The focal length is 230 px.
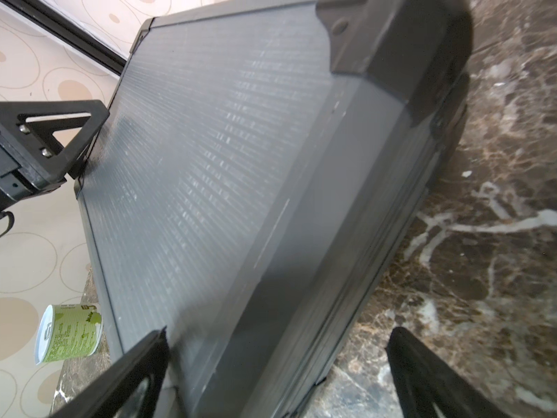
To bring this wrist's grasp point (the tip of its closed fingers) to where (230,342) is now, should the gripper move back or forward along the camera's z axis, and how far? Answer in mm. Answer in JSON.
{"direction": "back", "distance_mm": 17}

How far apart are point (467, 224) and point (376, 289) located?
0.200ft

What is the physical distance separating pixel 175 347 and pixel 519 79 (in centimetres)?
21.6

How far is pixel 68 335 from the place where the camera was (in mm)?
340

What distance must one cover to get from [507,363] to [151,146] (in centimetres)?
22.8

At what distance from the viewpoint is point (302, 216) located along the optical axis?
7.5cm

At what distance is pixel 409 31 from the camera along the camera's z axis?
6.8 centimetres

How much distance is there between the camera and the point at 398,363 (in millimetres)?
88

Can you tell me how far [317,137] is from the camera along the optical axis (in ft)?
0.250

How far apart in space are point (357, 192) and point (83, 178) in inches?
12.24

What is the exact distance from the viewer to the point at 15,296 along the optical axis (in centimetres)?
43.5

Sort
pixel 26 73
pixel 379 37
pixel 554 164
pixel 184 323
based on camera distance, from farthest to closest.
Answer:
1. pixel 26 73
2. pixel 554 164
3. pixel 184 323
4. pixel 379 37

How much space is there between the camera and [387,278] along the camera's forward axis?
14.6 cm

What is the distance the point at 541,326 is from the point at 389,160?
0.106m

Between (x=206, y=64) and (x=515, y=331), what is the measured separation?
206 mm

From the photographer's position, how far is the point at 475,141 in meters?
0.136

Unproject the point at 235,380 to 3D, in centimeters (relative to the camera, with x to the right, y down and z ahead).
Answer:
(-1.5, 5.4, 8.0)

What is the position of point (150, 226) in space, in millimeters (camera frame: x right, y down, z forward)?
(-73, 9, 134)

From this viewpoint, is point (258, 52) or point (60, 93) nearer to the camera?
point (258, 52)

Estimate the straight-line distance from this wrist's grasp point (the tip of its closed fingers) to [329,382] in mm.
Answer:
85

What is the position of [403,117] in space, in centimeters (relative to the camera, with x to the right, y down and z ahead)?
(3.9, -2.6, 7.2)

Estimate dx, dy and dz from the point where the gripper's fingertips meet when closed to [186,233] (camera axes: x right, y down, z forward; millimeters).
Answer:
(-43, -40, 15)

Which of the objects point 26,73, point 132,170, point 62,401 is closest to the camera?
point 132,170

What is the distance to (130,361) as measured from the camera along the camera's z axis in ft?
0.245

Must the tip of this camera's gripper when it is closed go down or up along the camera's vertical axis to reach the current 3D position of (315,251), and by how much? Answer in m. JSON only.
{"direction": "up", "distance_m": 0.037}

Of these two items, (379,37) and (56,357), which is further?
(56,357)

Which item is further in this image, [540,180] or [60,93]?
[60,93]
